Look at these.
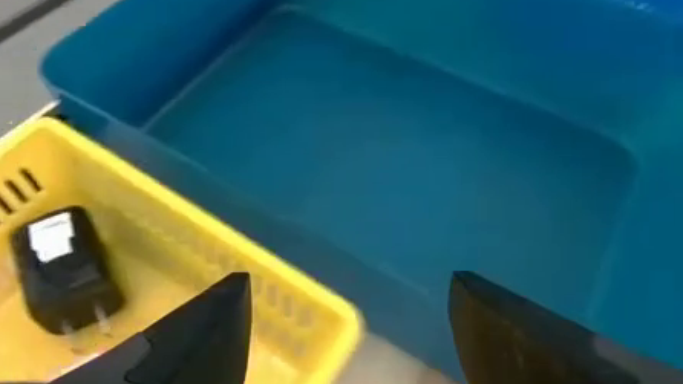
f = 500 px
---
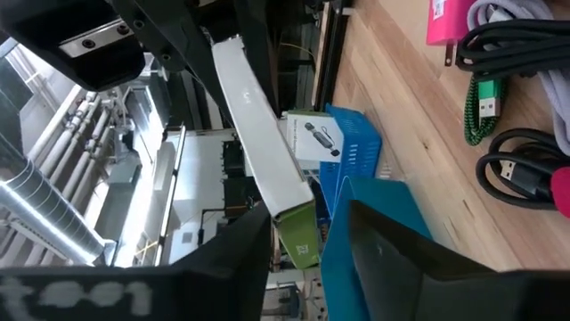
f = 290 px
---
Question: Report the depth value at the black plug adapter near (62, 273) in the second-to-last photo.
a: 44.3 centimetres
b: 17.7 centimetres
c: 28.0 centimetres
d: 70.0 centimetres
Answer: b

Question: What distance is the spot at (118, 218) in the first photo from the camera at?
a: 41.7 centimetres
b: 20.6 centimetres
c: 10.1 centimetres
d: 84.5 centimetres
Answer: b

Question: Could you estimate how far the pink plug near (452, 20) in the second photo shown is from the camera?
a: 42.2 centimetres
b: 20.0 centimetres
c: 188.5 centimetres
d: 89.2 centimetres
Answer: b

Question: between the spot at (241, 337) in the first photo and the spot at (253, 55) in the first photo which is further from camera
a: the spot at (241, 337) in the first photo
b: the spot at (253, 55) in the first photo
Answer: b

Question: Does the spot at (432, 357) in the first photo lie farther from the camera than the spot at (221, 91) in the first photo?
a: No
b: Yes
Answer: a

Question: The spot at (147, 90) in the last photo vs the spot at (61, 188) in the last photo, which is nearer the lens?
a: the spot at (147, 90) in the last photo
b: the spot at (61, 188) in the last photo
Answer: b

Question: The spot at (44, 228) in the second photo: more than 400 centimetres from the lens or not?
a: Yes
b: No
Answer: b

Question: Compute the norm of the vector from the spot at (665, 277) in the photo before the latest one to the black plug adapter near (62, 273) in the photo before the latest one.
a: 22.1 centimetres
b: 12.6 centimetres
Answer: a

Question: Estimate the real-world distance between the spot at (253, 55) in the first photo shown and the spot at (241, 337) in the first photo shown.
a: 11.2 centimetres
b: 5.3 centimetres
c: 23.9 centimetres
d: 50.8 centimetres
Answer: c

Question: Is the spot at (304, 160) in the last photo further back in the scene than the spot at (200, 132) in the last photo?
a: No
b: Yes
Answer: a

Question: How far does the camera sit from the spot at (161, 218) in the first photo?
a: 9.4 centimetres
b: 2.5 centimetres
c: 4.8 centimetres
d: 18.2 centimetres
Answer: d

